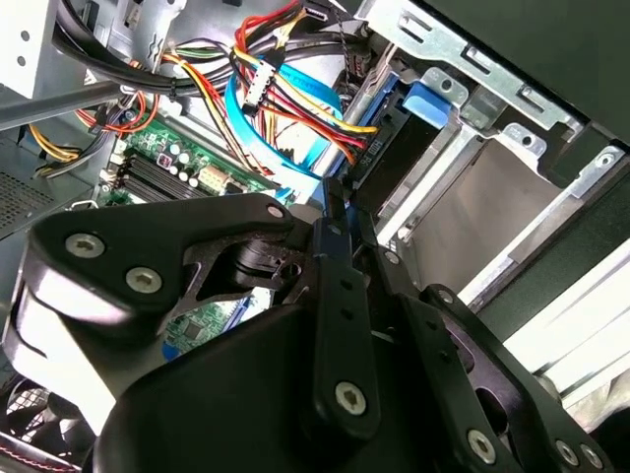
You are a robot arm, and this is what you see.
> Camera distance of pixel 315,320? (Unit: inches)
3.2 in.
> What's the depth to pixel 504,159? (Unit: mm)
238 mm.
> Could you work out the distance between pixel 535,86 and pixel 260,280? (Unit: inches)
4.1 in.
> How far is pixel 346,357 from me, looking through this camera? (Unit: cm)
7.3 cm.
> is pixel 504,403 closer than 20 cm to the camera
Yes.
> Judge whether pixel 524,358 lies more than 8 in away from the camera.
Yes.
